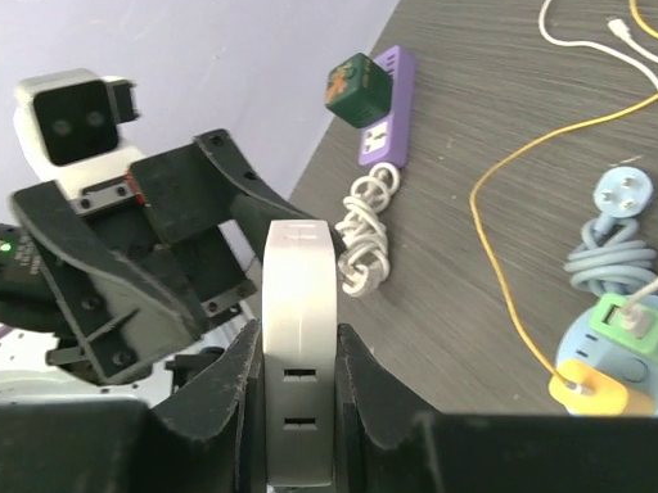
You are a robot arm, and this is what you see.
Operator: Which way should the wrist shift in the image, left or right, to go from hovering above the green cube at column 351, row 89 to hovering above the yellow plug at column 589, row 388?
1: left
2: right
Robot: 2: right
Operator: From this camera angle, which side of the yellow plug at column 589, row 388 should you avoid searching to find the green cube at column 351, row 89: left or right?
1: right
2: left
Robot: 1: right
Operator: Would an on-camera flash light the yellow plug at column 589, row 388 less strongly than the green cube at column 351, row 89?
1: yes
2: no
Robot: 2: no
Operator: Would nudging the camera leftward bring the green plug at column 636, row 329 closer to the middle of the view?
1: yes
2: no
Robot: 2: no
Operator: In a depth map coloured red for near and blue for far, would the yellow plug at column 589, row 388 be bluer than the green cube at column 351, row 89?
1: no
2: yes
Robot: 1: no
